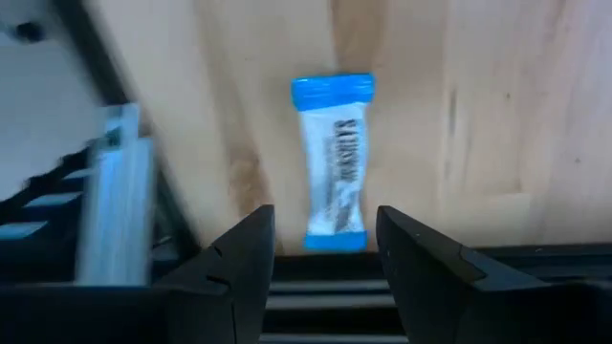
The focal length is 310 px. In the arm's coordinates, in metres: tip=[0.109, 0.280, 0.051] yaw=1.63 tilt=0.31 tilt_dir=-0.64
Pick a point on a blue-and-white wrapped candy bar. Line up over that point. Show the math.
Blue-and-white wrapped candy bar: at (333, 161)
Where the gripper would land: (345, 162)
Gap right in the picture ≈ -0.005 m
Gap up in the picture ≈ 0.000 m
Picture right, in the arm's axes = (cos(yaw), sin(yaw)) = (cos(1.63), sin(1.63)) = (-0.059, 0.998)
Picture up, in the arm's axes = (-sin(yaw), cos(yaw)) = (-0.998, -0.059)
Move = gap right × picture right + gap up × picture up = -0.005 × (-0.059, 0.998) + 0.000 × (-0.998, -0.059) = (0.000, -0.005) m
New position = tip + move = (0.109, 0.280) + (0.000, -0.005) = (0.109, 0.275) m
Length of the move = √(0.000² + (-0.005)²) = 0.005 m
Lined up before moving (within 0.02 m)? 0.005 < 0.02, so yes
